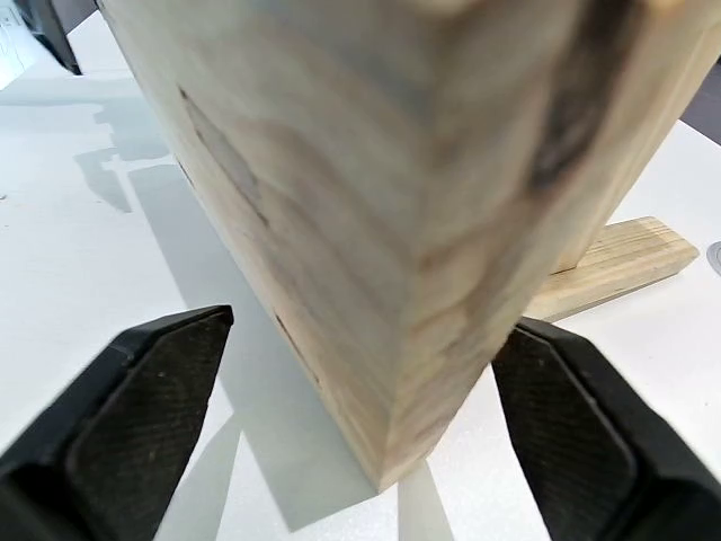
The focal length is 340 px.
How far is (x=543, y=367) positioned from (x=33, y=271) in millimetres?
234

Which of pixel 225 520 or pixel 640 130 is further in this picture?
pixel 225 520

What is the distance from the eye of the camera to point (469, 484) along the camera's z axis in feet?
0.41

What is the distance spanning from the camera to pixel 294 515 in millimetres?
116

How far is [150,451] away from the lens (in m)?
0.07

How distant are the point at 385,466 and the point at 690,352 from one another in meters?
0.18

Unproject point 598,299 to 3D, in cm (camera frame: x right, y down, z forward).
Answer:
(12.3, 0.4, 17.6)

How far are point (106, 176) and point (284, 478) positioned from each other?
233mm

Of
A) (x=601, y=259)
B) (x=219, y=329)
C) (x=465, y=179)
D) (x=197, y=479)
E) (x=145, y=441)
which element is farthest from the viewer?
(x=601, y=259)

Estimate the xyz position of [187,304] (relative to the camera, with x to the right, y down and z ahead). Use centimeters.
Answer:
(-8.5, 0.7, 17.0)

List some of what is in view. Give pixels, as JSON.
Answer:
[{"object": "tabletop", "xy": [653, 338]}]

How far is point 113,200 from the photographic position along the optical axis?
0.716ft

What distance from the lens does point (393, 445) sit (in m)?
0.09

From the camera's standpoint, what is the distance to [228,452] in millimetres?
127

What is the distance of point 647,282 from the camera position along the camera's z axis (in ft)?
0.62

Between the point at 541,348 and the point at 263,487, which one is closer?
the point at 541,348

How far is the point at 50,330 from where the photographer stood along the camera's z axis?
154 millimetres

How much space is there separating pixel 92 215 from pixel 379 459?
221mm
